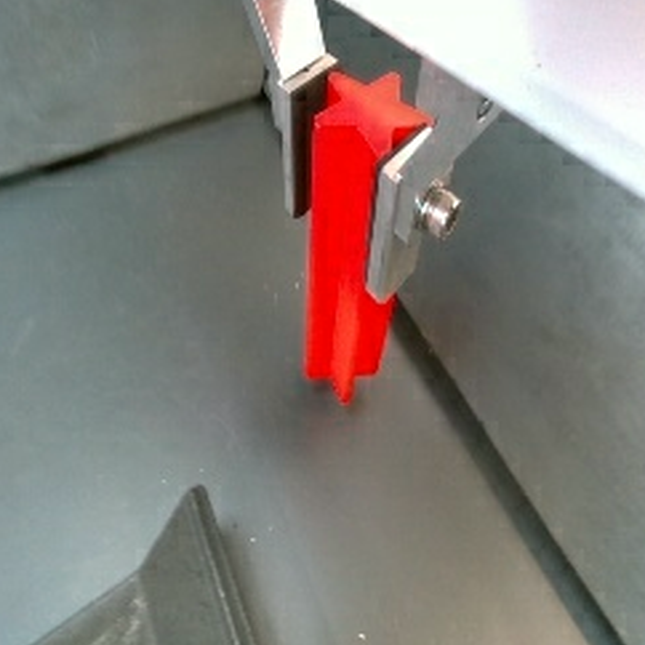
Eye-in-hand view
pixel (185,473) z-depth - 183 mm
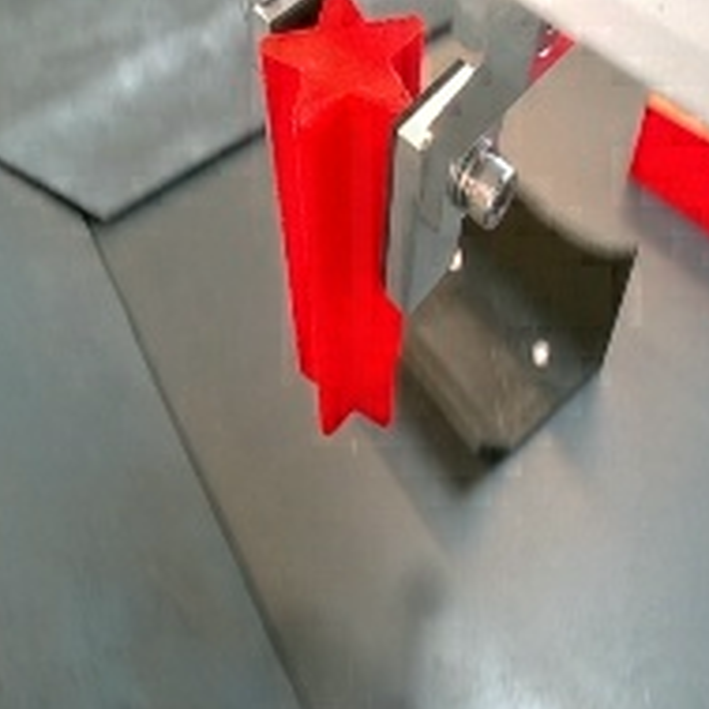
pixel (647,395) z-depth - 344 mm
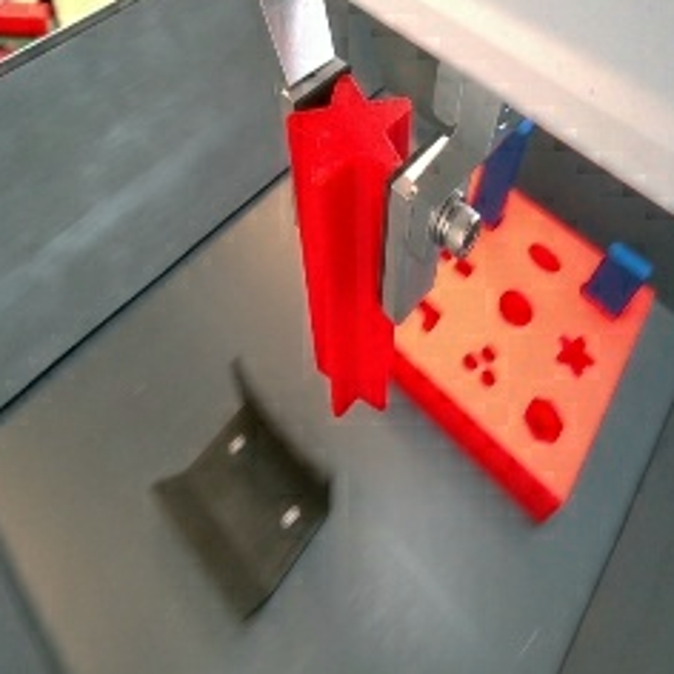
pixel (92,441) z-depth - 442 mm
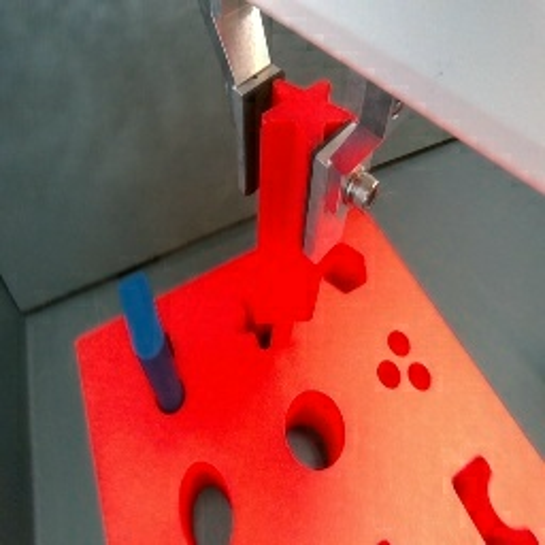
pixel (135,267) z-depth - 305 mm
